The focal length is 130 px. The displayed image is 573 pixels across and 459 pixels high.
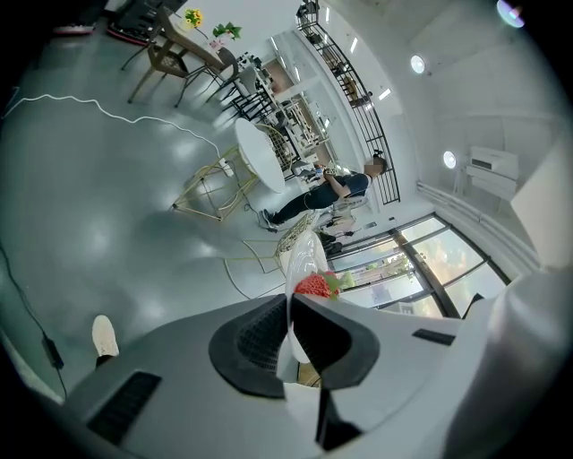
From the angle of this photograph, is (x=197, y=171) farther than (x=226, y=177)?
No

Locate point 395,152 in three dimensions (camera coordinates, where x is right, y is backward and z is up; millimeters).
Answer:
(3873, -3790, 2771)

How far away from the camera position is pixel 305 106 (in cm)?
393.4

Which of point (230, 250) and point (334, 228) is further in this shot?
point (334, 228)

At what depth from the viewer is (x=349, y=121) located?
11.918 ft

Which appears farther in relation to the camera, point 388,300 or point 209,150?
point 388,300

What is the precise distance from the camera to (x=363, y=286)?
3173 mm

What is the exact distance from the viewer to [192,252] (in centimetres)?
80.2

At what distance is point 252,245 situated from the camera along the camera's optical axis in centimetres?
141.7

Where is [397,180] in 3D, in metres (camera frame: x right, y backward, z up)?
(4.205, -4.276, 1.882)

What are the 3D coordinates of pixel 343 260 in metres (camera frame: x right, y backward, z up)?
(1.654, -3.873, -0.942)

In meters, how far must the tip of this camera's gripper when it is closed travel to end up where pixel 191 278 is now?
0.915

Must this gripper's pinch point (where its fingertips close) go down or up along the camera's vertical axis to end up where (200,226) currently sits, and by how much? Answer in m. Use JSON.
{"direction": "up", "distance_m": 0.075}

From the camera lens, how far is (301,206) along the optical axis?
1649 mm

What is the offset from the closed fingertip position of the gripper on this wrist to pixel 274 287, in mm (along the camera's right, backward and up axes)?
(-171, -1397, -625)

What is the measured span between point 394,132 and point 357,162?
1.775 meters

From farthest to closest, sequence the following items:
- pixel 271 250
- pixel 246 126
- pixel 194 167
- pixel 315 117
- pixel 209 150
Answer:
1. pixel 315 117
2. pixel 271 250
3. pixel 209 150
4. pixel 194 167
5. pixel 246 126

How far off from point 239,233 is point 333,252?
141.05 inches

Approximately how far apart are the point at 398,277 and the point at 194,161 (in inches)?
177.09

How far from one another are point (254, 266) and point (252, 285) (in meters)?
0.198

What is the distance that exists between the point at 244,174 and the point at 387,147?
506.2 cm

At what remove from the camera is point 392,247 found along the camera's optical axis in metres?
3.419

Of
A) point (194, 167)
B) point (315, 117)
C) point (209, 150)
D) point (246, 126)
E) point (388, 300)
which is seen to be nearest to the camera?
point (246, 126)

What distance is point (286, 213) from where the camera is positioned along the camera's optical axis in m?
1.727

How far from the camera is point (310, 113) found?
13.276ft

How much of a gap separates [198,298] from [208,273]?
0.183 metres

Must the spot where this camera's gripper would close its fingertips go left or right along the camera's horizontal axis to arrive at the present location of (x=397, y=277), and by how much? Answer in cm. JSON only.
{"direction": "right", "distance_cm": 280.9}
